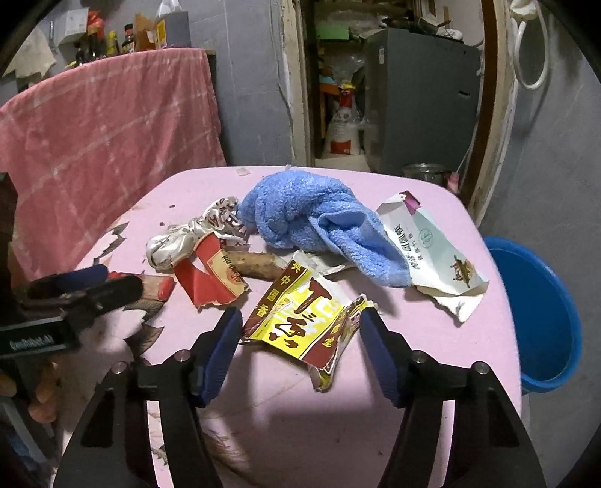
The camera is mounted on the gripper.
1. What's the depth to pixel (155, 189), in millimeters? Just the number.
312
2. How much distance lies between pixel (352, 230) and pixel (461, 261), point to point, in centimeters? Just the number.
8.2
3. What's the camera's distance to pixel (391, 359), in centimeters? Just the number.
7.3
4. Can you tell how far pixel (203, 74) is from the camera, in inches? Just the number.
17.3
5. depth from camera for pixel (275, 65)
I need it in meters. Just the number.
0.508
